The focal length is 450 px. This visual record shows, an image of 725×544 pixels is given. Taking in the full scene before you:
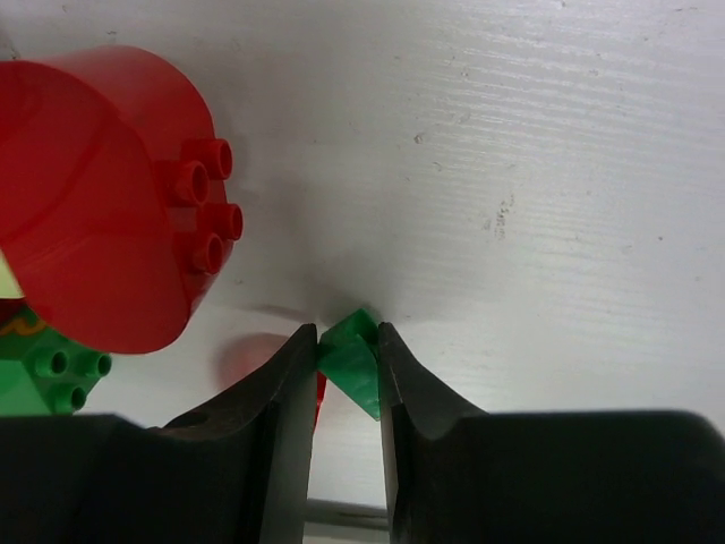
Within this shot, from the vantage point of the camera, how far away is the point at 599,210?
0.129 meters

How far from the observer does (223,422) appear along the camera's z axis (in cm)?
7.1

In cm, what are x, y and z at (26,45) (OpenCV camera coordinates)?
(-8.7, -5.9, 11.4)

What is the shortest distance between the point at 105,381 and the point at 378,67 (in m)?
0.159

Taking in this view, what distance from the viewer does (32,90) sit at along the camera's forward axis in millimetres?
75

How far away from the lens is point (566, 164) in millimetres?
123

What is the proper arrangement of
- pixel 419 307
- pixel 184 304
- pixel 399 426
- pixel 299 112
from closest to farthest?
1. pixel 399 426
2. pixel 184 304
3. pixel 299 112
4. pixel 419 307

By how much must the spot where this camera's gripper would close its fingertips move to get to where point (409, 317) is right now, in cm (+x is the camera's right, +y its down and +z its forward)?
(2.1, -0.5, 0.5)

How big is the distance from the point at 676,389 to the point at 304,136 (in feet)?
0.528

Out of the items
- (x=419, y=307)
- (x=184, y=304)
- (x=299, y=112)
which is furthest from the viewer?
(x=419, y=307)

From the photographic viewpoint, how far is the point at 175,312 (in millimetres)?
98

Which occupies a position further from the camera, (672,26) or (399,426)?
(672,26)

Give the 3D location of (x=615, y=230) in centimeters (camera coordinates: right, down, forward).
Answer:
(7.5, -1.3, 13.2)

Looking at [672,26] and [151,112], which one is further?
[672,26]

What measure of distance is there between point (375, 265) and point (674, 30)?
9.7cm

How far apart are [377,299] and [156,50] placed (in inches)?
3.73

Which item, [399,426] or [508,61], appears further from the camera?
[508,61]

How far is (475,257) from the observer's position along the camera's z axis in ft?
0.459

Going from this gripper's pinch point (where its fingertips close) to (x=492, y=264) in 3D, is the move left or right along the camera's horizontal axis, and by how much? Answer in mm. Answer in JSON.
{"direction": "right", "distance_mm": 45}

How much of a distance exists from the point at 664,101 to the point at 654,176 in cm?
2.0

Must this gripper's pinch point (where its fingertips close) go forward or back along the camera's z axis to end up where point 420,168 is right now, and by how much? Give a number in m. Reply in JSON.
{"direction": "back", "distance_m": 0.023}

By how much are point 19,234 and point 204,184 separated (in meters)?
0.038

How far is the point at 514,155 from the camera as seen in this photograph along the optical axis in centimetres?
12.2

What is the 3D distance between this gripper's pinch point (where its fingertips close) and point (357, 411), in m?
0.048

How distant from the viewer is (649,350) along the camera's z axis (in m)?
0.156

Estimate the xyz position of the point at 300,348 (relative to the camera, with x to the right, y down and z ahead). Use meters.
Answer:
(-0.017, 0.019, 0.118)

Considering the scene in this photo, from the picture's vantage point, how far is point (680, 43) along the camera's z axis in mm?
106
